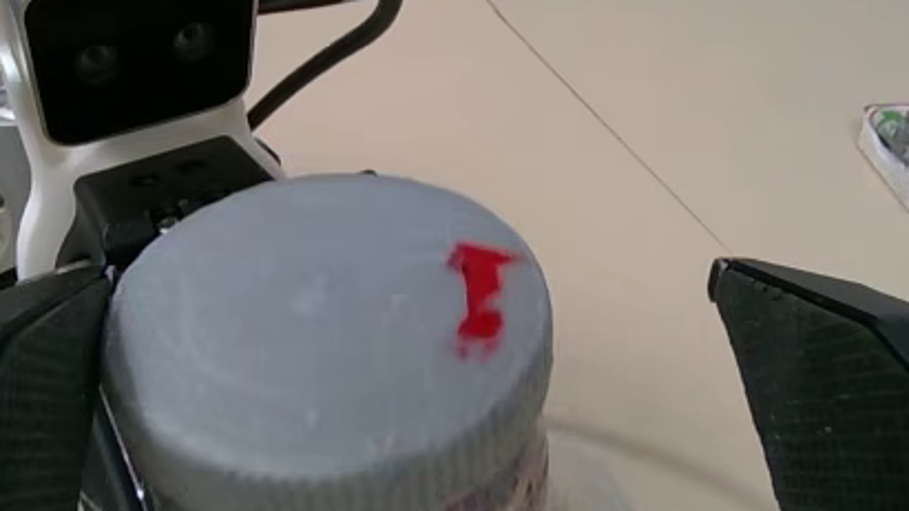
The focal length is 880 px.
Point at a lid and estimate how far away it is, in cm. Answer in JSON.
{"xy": [328, 337], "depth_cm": 9.1}
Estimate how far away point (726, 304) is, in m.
0.097
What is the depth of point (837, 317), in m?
0.078
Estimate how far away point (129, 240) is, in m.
0.156
